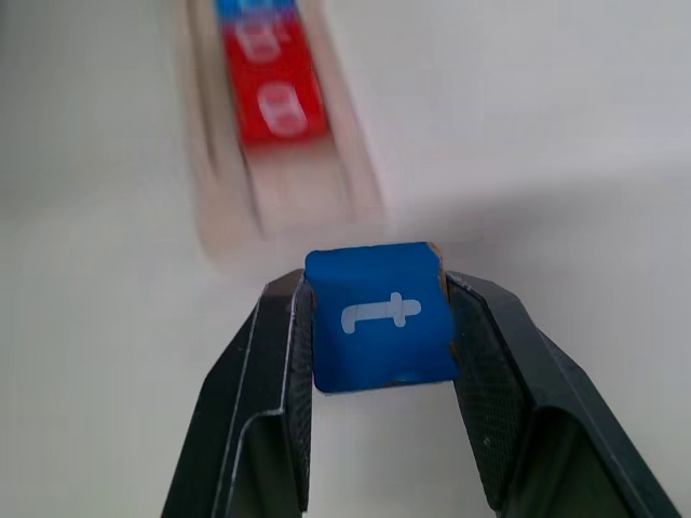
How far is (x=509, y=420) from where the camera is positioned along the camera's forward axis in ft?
0.207

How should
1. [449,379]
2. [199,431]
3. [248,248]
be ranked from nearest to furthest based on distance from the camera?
1. [199,431]
2. [449,379]
3. [248,248]

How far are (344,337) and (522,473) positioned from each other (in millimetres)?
41

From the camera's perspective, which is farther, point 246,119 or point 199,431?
point 246,119

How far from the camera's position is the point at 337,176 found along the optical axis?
0.492ft

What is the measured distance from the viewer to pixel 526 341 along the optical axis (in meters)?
0.066

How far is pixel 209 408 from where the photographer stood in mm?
60

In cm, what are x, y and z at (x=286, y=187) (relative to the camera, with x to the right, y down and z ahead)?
(-1.8, -2.5, 14.8)

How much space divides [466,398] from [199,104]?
5.44 inches

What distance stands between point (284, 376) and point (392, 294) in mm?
38

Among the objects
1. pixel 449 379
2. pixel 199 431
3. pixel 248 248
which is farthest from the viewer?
pixel 248 248

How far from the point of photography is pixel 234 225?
14.3 centimetres

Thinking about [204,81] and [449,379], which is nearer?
[449,379]

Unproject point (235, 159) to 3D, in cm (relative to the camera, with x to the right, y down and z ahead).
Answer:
(-3.7, -3.5, 15.1)

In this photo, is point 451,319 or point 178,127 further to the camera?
point 178,127

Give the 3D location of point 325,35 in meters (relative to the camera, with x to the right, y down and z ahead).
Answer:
(-0.006, -0.093, 0.176)

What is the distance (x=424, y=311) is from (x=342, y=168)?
0.076 metres

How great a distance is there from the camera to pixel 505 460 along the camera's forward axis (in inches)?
2.54

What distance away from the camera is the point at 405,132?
0.530 feet

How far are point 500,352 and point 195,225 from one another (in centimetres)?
11.2

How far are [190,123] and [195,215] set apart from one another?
3.7cm

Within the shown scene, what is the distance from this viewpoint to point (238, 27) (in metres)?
0.167

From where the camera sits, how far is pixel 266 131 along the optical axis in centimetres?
15.2
